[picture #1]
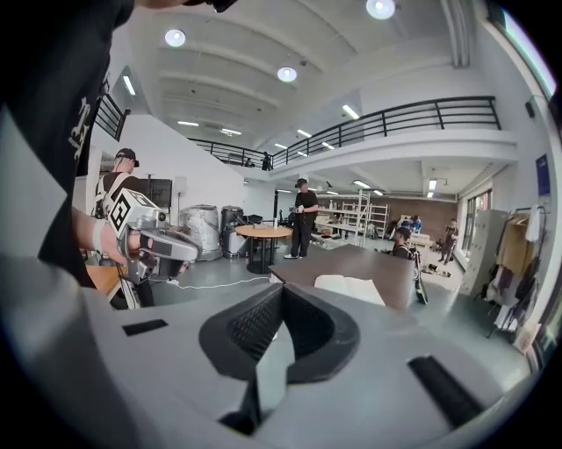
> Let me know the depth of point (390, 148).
2.13 m.
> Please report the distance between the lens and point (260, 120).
6.28 m.
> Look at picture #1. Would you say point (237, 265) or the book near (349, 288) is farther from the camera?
Point (237, 265).
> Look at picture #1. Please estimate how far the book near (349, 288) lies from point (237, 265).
2.30 m.
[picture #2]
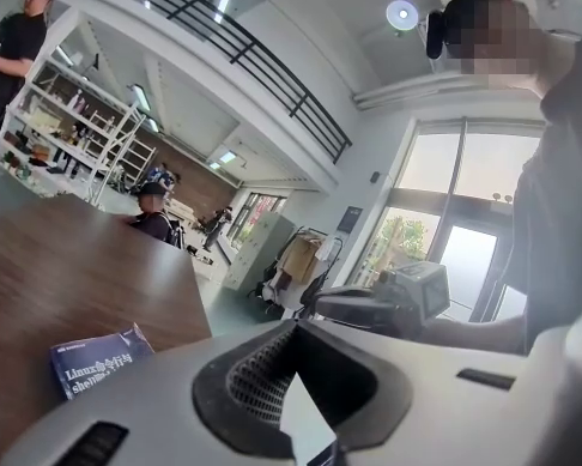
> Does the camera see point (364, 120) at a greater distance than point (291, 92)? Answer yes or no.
Yes.
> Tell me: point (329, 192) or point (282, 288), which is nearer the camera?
Point (282, 288).
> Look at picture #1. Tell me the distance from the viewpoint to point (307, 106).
4.10 m.
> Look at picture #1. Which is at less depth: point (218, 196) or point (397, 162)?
Point (397, 162).
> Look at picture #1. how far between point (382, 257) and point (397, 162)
3.20 m.
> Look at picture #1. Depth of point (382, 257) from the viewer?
1.14 m.
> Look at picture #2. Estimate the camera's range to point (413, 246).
2.26 m.
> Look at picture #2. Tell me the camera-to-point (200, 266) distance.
3.65 m.
